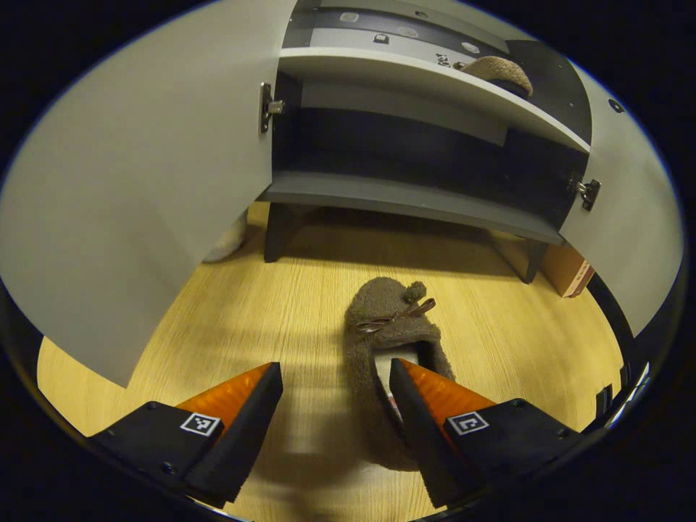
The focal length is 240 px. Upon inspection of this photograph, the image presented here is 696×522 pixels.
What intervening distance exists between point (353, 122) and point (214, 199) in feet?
1.25

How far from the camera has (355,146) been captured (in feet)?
1.38

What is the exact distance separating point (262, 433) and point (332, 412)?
0.377 ft

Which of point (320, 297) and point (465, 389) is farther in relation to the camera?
point (320, 297)

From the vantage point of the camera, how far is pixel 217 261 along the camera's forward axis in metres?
0.32

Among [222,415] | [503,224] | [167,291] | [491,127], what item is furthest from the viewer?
[491,127]

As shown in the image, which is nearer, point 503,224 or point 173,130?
point 173,130

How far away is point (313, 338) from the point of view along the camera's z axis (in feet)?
0.80

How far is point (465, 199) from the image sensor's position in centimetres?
29.6

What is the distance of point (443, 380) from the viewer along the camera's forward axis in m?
0.11

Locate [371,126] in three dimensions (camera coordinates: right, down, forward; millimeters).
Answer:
(52, -309, 396)

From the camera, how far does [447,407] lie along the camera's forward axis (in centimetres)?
8.1

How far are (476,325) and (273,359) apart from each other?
0.27 metres

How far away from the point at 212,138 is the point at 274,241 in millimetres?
209

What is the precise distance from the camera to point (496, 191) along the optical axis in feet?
1.24

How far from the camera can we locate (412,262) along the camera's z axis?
0.37 meters

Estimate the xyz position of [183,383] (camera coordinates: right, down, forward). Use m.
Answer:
(-0.172, 0.148, 0.166)

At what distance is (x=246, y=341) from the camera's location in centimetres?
22.7

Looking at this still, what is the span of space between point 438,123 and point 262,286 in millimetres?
494

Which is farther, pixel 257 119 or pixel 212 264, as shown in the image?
pixel 212 264

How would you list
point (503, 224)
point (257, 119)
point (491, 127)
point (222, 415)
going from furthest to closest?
point (491, 127)
point (503, 224)
point (257, 119)
point (222, 415)

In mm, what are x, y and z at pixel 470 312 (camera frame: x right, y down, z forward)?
(178, 83, 294)

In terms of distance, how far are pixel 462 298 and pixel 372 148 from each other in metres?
0.36
